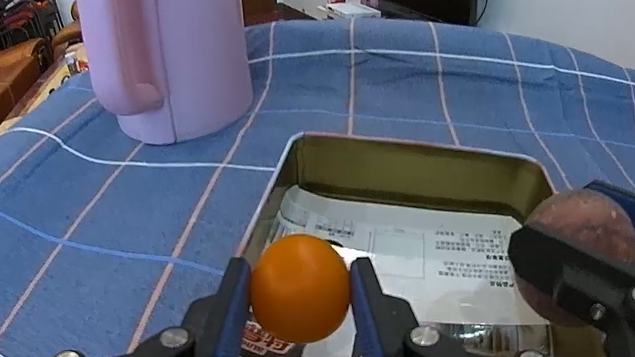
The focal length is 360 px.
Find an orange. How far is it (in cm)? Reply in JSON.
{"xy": [301, 278], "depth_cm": 10.9}
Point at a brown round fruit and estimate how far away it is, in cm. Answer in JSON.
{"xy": [582, 216], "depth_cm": 8.7}
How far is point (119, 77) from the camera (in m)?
0.206
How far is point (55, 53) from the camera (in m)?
2.540
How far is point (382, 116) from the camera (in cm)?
31.7
